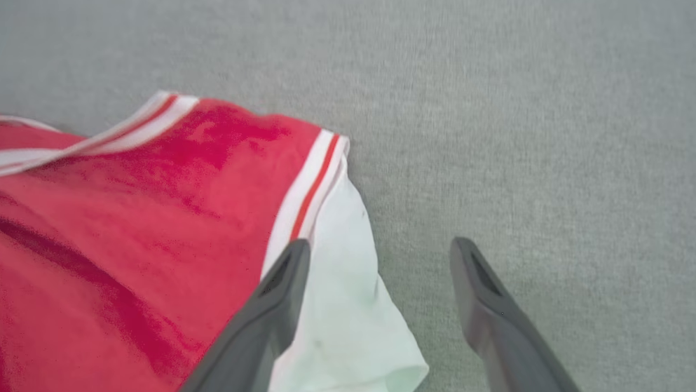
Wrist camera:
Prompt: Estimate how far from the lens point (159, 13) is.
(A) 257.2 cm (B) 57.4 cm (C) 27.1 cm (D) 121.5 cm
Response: (C)

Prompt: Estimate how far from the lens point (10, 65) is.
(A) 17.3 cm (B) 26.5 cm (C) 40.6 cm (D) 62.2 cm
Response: (B)

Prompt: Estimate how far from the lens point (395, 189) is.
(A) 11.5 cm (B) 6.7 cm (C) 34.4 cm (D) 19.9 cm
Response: (D)

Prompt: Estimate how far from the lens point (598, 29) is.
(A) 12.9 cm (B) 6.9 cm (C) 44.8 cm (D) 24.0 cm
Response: (D)

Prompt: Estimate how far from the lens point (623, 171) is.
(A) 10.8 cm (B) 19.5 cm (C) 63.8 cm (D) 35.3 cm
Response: (B)

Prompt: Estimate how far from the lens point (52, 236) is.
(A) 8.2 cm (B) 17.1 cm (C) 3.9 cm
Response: (B)

